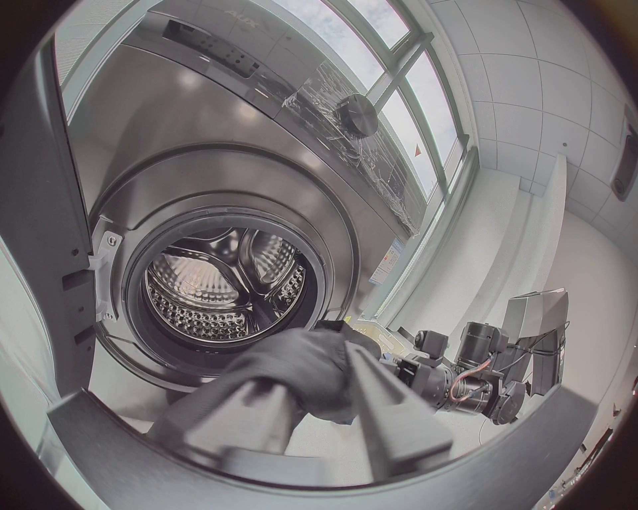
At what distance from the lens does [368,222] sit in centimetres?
28.7

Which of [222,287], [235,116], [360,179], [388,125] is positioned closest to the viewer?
[235,116]

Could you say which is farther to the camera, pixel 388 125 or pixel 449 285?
pixel 449 285

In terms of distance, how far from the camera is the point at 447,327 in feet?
5.645

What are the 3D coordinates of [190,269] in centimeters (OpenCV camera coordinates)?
(-37.1, 4.5, 43.3)

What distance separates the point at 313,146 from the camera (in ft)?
0.602

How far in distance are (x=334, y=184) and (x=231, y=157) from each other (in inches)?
5.20

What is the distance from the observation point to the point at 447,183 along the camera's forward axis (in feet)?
5.920

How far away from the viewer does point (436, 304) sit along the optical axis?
187.4 cm

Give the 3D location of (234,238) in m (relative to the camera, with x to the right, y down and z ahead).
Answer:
(-0.237, -0.043, 0.461)

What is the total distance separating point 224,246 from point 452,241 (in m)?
2.481

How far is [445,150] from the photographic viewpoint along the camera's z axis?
157.8 centimetres

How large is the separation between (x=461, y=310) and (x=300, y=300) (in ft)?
7.490

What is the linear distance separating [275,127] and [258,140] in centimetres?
2.3

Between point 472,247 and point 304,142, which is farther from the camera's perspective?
point 472,247

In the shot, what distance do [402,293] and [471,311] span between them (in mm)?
963

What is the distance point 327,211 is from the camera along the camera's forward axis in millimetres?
245

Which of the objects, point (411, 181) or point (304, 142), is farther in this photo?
point (411, 181)

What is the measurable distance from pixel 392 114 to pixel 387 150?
1.254 meters

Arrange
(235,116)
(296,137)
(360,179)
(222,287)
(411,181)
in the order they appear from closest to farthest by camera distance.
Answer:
(235,116) → (296,137) → (360,179) → (411,181) → (222,287)

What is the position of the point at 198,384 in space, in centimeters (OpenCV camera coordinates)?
(-24.2, 26.4, 25.2)

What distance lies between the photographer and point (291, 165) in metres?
0.187

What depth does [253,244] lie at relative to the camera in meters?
0.508
